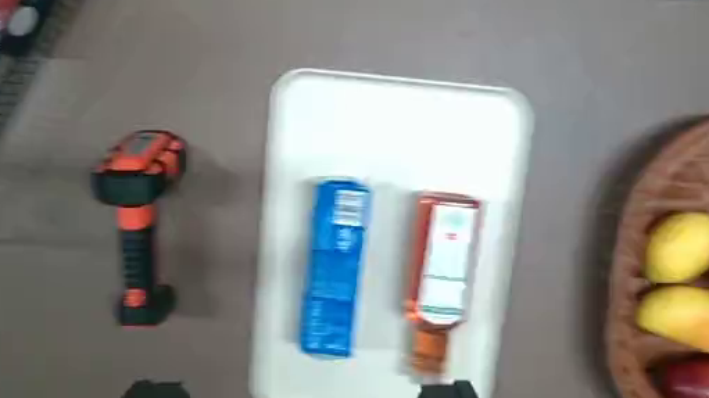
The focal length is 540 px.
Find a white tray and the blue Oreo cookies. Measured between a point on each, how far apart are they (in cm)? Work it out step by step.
White tray: pixel (390, 124), depth: about 55.9 cm
Blue Oreo cookies: pixel (335, 266), depth: about 52.8 cm
Offset across the image: about 15.7 cm
Depth offset = 55.9 - 52.8 = 3.1 cm
Distance = sqrt(offset across the image^2 + depth offset^2) = sqrt(15.7^2 + 3.1^2) = 16.0 cm
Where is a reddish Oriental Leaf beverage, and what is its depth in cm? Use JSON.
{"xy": [444, 275], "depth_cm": 52.4}
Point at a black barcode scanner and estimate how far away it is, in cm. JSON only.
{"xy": [138, 228], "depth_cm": 50.0}
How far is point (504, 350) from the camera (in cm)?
59.5
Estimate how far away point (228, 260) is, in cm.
59.0
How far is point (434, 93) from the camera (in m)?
0.552
